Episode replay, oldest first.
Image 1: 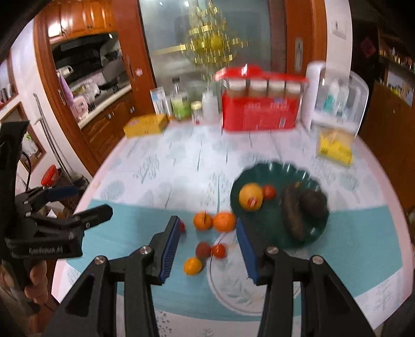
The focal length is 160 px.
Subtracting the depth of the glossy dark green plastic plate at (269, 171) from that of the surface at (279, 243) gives -0.13 m.
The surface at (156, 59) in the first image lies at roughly 0.53 m from the camera.
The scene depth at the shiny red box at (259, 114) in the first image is 0.49 m.
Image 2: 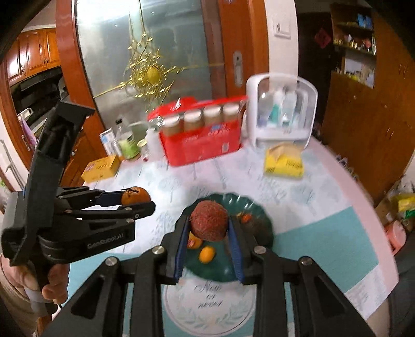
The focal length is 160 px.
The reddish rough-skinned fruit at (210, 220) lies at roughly 0.11 m from the camera.
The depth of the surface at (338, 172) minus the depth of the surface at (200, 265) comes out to 0.16 m.
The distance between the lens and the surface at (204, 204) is 0.12 m.
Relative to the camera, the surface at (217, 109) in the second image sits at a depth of 0.48 m.
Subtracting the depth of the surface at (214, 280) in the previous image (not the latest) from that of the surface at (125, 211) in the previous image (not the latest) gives 0.12 m.
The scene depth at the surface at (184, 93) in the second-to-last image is 0.58 m.
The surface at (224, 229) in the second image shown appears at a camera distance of 0.11 m.
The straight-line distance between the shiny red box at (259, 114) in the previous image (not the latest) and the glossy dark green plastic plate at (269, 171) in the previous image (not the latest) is 0.22 m.
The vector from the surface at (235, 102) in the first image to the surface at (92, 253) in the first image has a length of 0.59 m.
